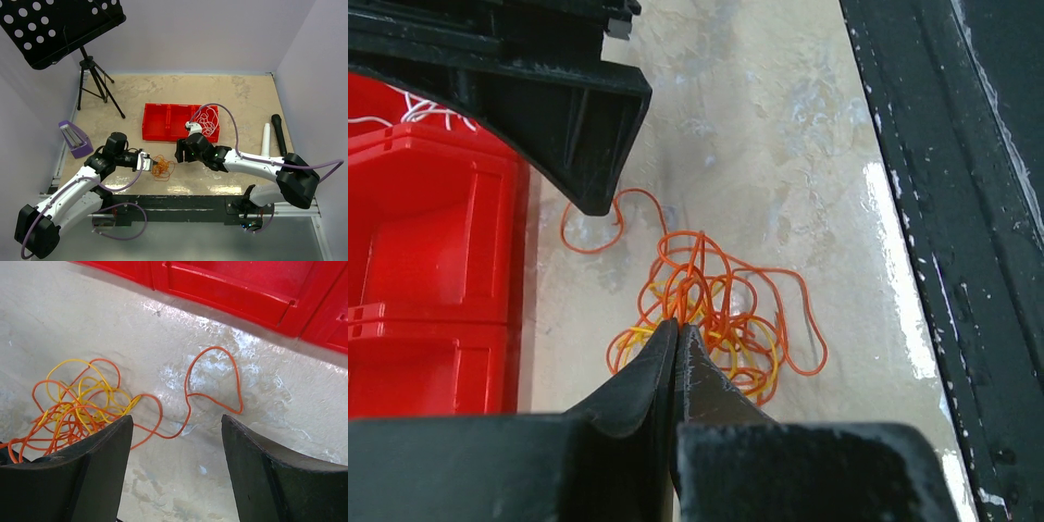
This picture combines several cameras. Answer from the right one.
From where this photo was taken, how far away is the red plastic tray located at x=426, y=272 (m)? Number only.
0.341

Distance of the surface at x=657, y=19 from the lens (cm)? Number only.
34.2

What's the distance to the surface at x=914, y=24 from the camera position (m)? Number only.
0.272

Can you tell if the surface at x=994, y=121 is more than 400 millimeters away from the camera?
no

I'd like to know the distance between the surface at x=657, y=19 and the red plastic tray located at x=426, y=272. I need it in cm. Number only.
27.8

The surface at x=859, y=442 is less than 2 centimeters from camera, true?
no

